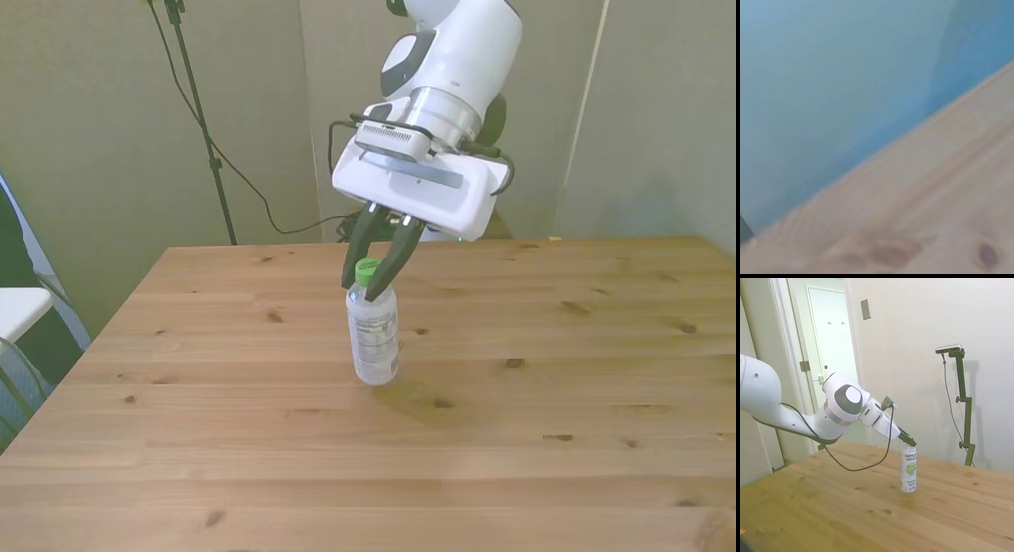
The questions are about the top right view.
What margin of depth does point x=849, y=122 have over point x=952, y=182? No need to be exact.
~47 centimetres

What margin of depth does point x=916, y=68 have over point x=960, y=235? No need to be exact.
~56 centimetres

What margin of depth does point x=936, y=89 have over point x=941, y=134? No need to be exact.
~55 centimetres

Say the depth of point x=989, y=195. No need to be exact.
~47 centimetres

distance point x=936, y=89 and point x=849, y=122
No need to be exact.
~18 centimetres

